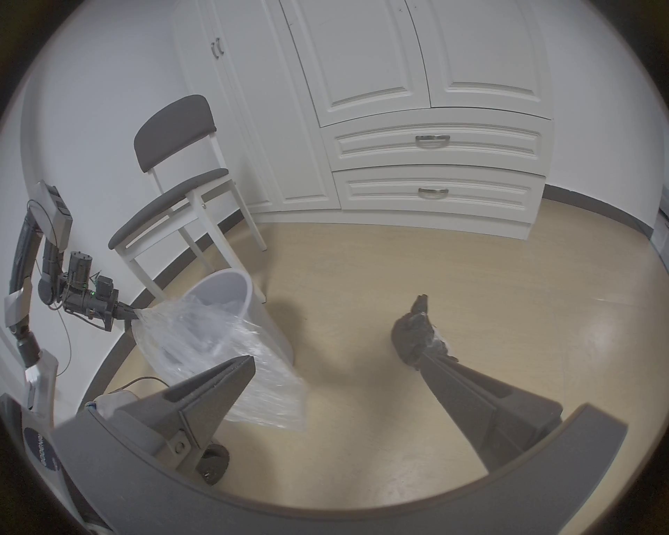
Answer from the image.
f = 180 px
If I'm looking through this camera, how far away is the point at column 261, row 106? (in cm) Use a full sentence.
Answer: The point at column 261, row 106 has a depth from the camera of 59.3 cm.
How far off is the point at column 431, row 305 from whoever took this picture? (in cm) Use a full sentence.
Answer: Looking through the camera, the point at column 431, row 305 is about 44.4 cm away.
Farther one, the point at column 256, row 121 or the point at column 455, row 123? Use a full sentence.
Answer: Between the point at column 256, row 121 and the point at column 455, row 123, the object deeper in the scene is the point at column 256, row 121.
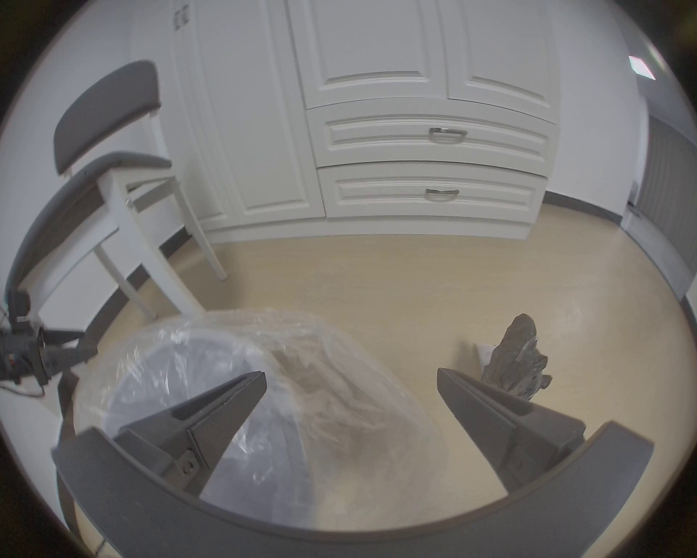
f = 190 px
If I'm looking through this camera, how far away is the point at column 259, row 178? (in cm) Use a full sentence.
Answer: The point at column 259, row 178 has a depth from the camera of 59.1 cm.
How far off is the point at column 195, row 310 from whoever took this picture? (in cm) Use a full sentence.
Answer: Looking through the camera, the point at column 195, row 310 is about 25.4 cm away.
Farther one, the point at column 511, row 368 or the point at column 275, row 221? Use a full sentence.
Answer: Between the point at column 511, row 368 and the point at column 275, row 221, the object deeper in the scene is the point at column 275, row 221.
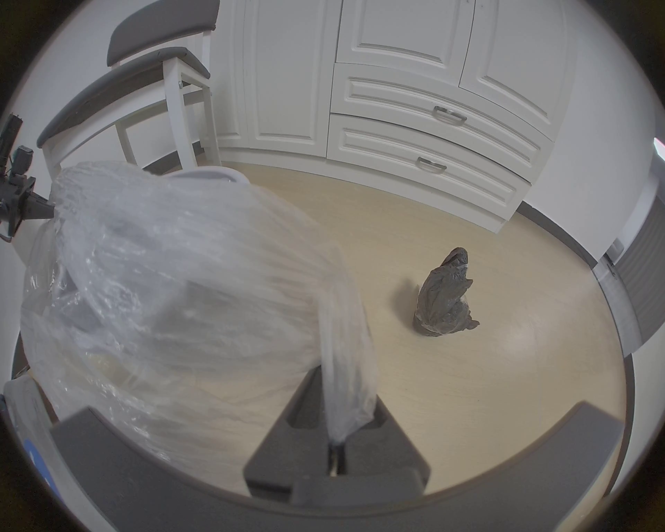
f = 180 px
If I'm looking through this camera, how far away is the point at column 296, row 120? (in cm) Use a full sentence.
Answer: The point at column 296, row 120 has a depth from the camera of 58.2 cm.
How far off is the point at column 400, row 198 from whoever took this picture? (in cm) Use a full sentence.
Answer: Looking through the camera, the point at column 400, row 198 is about 67.5 cm away.
